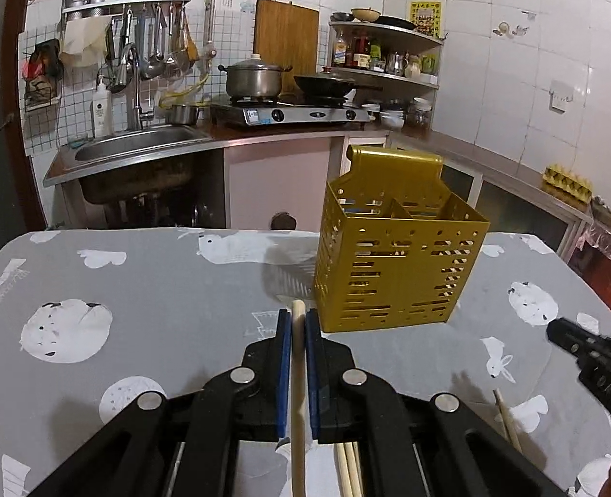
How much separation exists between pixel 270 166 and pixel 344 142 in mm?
387

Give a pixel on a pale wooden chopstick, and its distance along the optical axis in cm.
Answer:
[298, 421], 10.6 cm

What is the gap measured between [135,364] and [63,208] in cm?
75.4

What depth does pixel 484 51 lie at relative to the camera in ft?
4.22

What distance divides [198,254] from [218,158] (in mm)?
732

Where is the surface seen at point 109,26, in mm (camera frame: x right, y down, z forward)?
(-808, -925, 769)

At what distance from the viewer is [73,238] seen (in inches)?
14.13

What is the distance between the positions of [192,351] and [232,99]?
116.0cm

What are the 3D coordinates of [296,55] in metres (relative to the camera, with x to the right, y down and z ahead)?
(-0.045, -1.129, 1.488)

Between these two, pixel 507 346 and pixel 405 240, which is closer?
pixel 405 240

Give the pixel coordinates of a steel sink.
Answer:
[138,143]

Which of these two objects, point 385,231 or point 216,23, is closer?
point 385,231

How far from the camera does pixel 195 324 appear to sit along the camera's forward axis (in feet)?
0.90

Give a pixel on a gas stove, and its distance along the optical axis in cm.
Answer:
[287, 112], 111.3 cm

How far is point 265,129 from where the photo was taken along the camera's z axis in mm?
1105

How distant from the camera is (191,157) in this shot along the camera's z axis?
98.9 centimetres

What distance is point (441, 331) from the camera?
0.984 ft

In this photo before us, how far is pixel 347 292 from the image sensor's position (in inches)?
10.53

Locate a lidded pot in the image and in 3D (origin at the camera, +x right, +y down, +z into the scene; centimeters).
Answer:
(255, 78), at (-20.3, -69.8, 107.2)

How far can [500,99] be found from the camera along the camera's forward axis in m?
1.34

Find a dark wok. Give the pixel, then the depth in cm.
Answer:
(323,83), 128.0 cm
